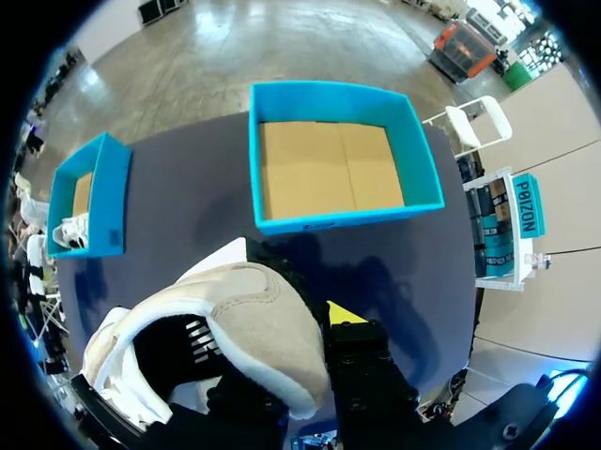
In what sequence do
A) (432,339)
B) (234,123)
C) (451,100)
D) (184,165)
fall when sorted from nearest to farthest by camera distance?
(184,165) < (234,123) < (432,339) < (451,100)

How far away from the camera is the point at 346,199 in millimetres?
453

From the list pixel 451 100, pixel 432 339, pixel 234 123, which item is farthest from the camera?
pixel 451 100

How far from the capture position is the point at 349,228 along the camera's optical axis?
45.3 cm

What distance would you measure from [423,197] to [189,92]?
6.392 feet

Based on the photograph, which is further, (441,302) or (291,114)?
(441,302)

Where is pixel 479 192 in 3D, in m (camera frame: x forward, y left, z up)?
(1.082, -1.251, 0.286)

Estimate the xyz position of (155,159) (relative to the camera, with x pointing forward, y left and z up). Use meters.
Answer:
(0.383, 0.428, 0.192)

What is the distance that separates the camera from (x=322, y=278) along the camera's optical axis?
0.429 m

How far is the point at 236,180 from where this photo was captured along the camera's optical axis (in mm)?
420

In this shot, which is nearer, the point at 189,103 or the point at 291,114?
the point at 291,114

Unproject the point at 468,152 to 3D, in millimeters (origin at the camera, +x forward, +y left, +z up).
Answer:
(1195, -1309, 663)

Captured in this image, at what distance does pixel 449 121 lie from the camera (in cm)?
166.2

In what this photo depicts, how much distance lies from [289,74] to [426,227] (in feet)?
5.687

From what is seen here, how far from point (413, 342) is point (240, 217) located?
57.5cm

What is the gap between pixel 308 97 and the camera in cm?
37.4

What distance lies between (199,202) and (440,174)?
0.705 meters

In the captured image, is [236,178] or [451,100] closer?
[236,178]

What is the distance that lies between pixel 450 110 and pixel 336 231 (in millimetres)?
1592

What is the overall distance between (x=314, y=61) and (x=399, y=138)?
5.807ft

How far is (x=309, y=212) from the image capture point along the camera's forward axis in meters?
0.434

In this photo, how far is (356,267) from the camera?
0.446 meters

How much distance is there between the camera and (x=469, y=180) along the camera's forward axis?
3.926ft
